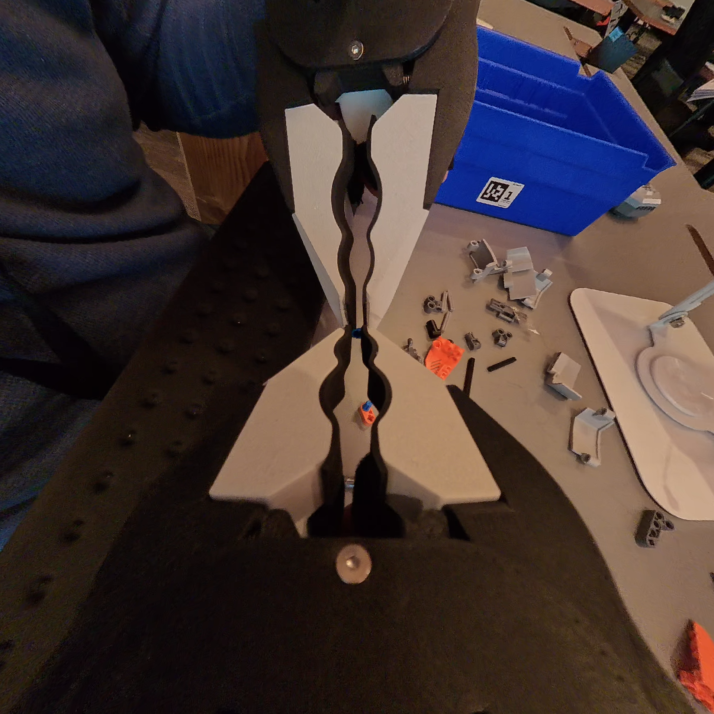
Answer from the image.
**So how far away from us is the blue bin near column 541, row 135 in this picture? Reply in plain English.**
I'd estimate 27.3cm.

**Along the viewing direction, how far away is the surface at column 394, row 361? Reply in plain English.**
10.6cm, roughly.

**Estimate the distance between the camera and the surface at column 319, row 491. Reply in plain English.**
7.1cm or so.

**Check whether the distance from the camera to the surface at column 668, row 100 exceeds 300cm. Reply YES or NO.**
NO

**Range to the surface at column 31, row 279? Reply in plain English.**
Maybe 14.1cm.

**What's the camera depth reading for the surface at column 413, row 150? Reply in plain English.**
Roughly 12.3cm from the viewpoint.

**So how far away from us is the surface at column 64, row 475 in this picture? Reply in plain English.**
About 14.5cm.

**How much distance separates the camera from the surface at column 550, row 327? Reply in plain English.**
Roughly 29.9cm from the viewpoint.

